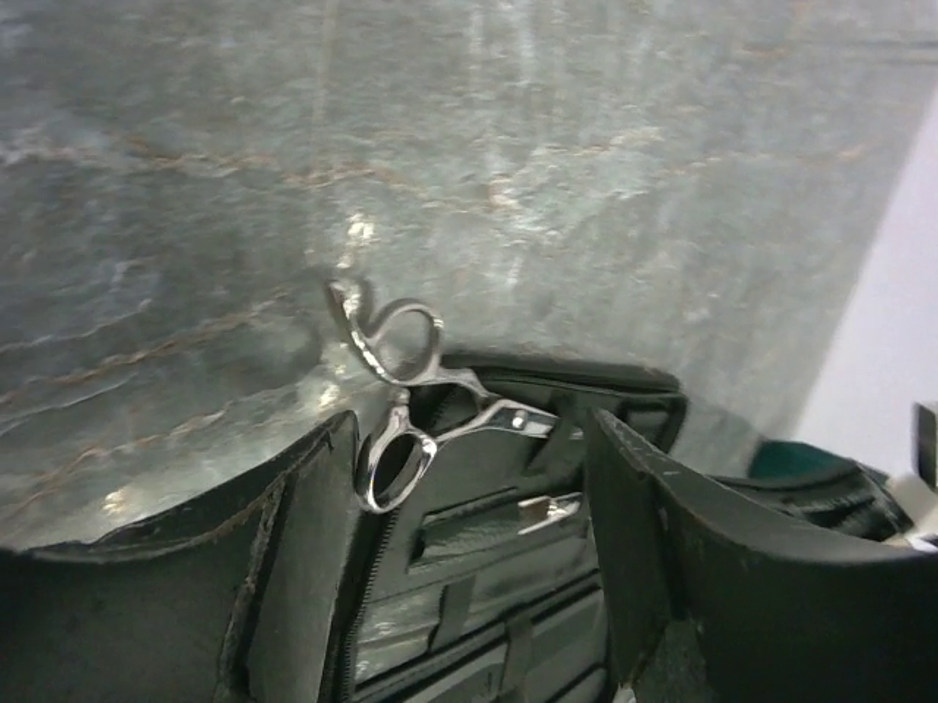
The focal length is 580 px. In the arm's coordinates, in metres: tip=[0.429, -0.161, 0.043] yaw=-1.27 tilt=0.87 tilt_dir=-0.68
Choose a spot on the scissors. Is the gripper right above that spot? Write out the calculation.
Scissors: pixel (378, 491)
Going straight down, the gripper lands at: (387, 379)
Gap right in the picture ~ -0.009 m
Gap up in the picture ~ -0.034 m
Picture right, in the arm's axes = (cos(yaw), sin(yaw)) = (cos(-1.27), sin(-1.27)) = (0.296, -0.955)
Picture up, in the arm's axes = (-sin(yaw), cos(yaw)) = (0.955, 0.296)
Move = gap right * picture right + gap up * picture up = -0.009 * (0.296, -0.955) + (-0.034) * (0.955, 0.296) = (-0.035, -0.001) m
Target = tip + move = (0.429, -0.161) + (-0.035, -0.001) = (0.394, -0.162) m
Distance to move = sqrt((-0.035)**2 + (-0.001)**2) = 0.035 m
Lined up (within 0.02 m)? 0.035 >= 0.02, so no
